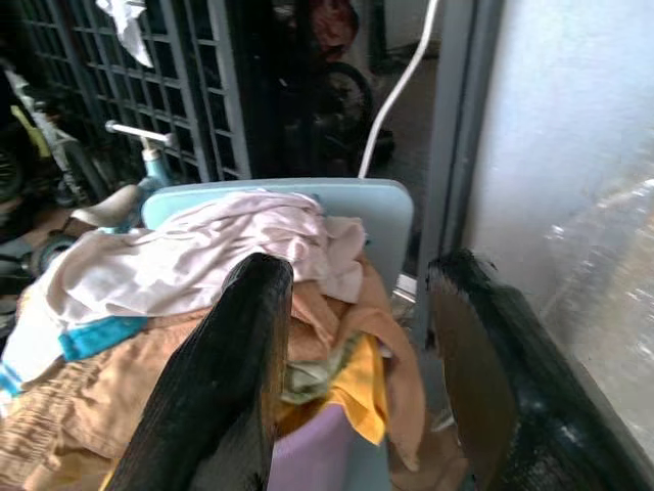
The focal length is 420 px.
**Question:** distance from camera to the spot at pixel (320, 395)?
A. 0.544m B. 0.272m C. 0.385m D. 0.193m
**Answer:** C

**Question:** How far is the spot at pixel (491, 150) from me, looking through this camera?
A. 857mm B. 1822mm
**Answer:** A

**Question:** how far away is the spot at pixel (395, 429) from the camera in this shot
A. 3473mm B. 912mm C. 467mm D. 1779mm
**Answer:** C

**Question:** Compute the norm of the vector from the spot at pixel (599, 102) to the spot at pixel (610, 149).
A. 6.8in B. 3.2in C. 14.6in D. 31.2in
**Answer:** B

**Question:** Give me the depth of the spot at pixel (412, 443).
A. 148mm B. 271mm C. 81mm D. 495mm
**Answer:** D

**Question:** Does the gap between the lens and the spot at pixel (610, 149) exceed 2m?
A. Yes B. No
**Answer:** B

